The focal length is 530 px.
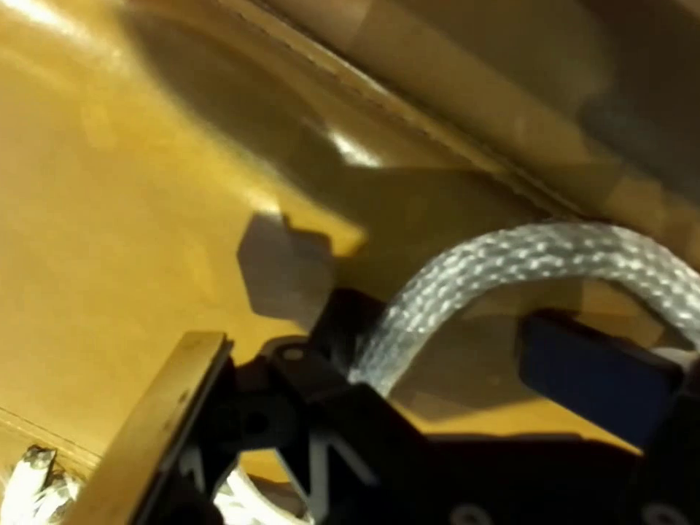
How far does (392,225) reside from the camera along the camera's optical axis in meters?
0.154

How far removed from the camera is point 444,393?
7.28 inches

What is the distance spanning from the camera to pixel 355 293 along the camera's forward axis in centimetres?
16.1

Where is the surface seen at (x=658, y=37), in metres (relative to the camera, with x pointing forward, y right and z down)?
(0.121, 0.069, -0.051)

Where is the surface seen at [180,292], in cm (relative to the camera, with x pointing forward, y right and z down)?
(18.6, -5.9, 1.1)

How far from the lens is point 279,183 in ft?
0.502

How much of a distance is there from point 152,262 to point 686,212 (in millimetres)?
160

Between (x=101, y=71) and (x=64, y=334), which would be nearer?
(x=101, y=71)

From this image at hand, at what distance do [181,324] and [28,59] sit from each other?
0.096 meters

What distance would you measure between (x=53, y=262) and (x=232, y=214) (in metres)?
0.078

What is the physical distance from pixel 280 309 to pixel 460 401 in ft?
0.228

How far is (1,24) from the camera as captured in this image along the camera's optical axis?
14.0 cm

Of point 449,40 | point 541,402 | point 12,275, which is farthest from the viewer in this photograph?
point 12,275

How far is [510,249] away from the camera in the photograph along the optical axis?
0.462ft

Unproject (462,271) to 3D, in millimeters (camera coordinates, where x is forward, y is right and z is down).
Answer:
(144, 30, 2)

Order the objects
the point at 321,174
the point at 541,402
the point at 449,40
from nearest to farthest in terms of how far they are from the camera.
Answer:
the point at 449,40, the point at 321,174, the point at 541,402

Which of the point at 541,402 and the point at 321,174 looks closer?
the point at 321,174

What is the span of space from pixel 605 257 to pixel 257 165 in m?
0.097

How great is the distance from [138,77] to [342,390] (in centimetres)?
9.9

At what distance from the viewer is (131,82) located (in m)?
0.143

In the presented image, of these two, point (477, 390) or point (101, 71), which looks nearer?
point (101, 71)

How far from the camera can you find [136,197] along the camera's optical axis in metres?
0.164

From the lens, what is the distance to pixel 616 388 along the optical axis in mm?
101
